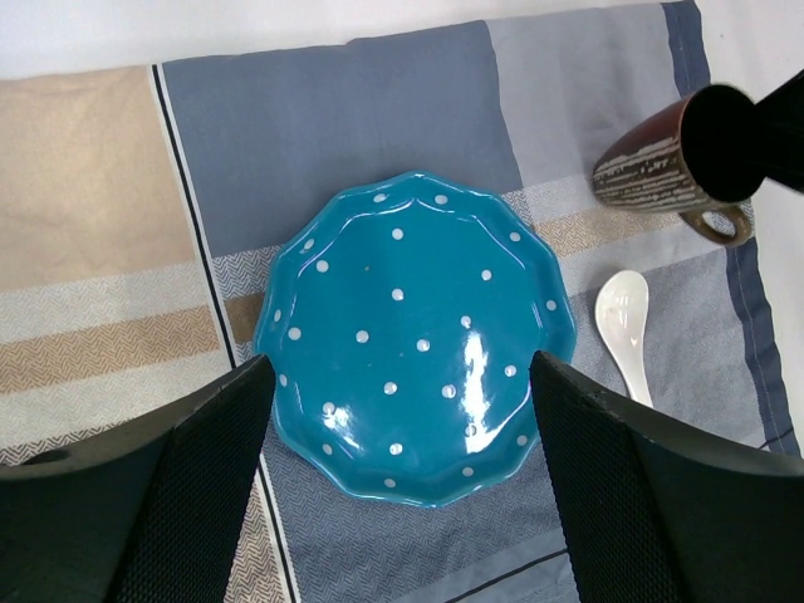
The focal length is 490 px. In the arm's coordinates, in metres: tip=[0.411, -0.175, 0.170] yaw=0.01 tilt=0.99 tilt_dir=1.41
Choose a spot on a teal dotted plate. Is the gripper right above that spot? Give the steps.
Teal dotted plate: at (415, 300)
Where the gripper would land: (344, 357)
Gap right in the image ~ 0.044 m
Gap up in the image ~ 0.035 m
Image right, in the arm's axes = (cos(yaw), sin(yaw)) = (cos(0.01), sin(0.01)) = (1.000, 0.010)
Image up, in the arm's axes = (-sin(yaw), cos(yaw)) = (-0.010, 1.000)
Move = gap right * image right + gap up * image up = 0.044 * (1.000, 0.010) + 0.035 * (-0.010, 1.000) = (0.044, 0.035) m
New position = tip + move = (0.411, -0.175) + (0.044, 0.035) = (0.455, -0.140) m
Distance to move = sqrt(0.044**2 + 0.035**2) = 0.056 m
Lined up (within 0.02 m)? 0.056 >= 0.02, so no
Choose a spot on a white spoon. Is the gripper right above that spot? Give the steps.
White spoon: at (621, 307)
Where the gripper would land: (344, 357)
Gap right in the image ~ 0.194 m
Gap up in the image ~ 0.032 m
Image right, in the arm's axes = (cos(yaw), sin(yaw)) = (cos(0.01), sin(0.01)) = (1.000, 0.010)
Image up, in the arm's axes = (-sin(yaw), cos(yaw)) = (-0.010, 1.000)
Move = gap right * image right + gap up * image up = 0.194 * (1.000, 0.010) + 0.032 * (-0.010, 1.000) = (0.194, 0.034) m
New position = tip + move = (0.411, -0.175) + (0.194, 0.034) = (0.605, -0.141) m
Distance to move = sqrt(0.194**2 + 0.034**2) = 0.197 m
Lined up (within 0.02 m)? 0.197 >= 0.02, so no
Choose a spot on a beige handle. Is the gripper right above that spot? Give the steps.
Beige handle: at (733, 214)
Where the gripper would land: (344, 357)
Gap right in the image ~ 0.230 m
Gap up in the image ~ 0.084 m
Image right, in the arm's axes = (cos(yaw), sin(yaw)) = (cos(0.01), sin(0.01)) = (1.000, 0.010)
Image up, in the arm's axes = (-sin(yaw), cos(yaw)) = (-0.010, 1.000)
Move = gap right * image right + gap up * image up = 0.230 * (1.000, 0.010) + 0.084 * (-0.010, 1.000) = (0.229, 0.086) m
New position = tip + move = (0.411, -0.175) + (0.229, 0.086) = (0.640, -0.089) m
Distance to move = sqrt(0.229**2 + 0.086**2) = 0.245 m
Lined up (within 0.02 m)? 0.245 >= 0.02, so no
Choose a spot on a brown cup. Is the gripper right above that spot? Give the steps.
Brown cup: at (682, 162)
Where the gripper would land: (344, 357)
Gap right in the image ~ 0.174 m
Gap up in the image ~ 0.103 m
Image right, in the arm's axes = (cos(yaw), sin(yaw)) = (cos(0.01), sin(0.01)) = (1.000, 0.010)
Image up, in the arm's axes = (-sin(yaw), cos(yaw)) = (-0.010, 1.000)
Move = gap right * image right + gap up * image up = 0.174 * (1.000, 0.010) + 0.103 * (-0.010, 1.000) = (0.173, 0.105) m
New position = tip + move = (0.411, -0.175) + (0.173, 0.105) = (0.584, -0.070) m
Distance to move = sqrt(0.173**2 + 0.105**2) = 0.202 m
Lined up (within 0.02 m)? 0.202 >= 0.02, so no
